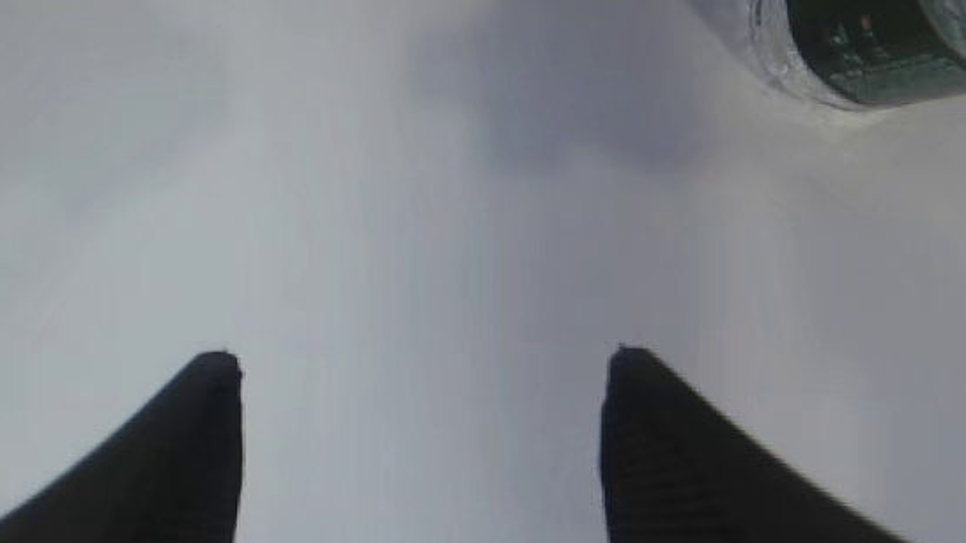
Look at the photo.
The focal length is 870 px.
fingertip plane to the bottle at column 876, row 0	108 millimeters
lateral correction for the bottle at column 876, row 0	right
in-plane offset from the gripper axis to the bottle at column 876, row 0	right 108 millimeters and up 39 millimeters
